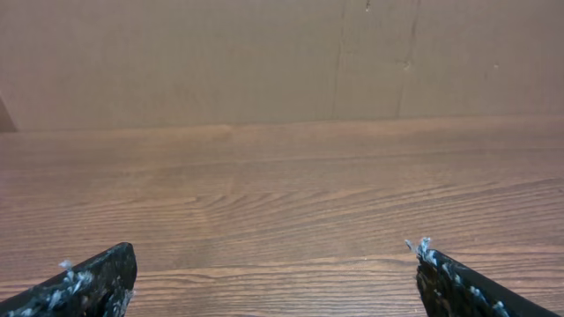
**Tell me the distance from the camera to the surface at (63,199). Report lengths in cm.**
39.6

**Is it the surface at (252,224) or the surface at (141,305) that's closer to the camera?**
surface at (141,305)

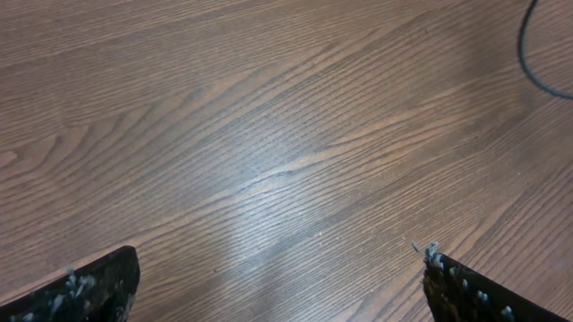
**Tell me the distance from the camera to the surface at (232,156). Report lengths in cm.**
31.5

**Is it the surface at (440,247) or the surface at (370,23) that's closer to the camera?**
surface at (440,247)

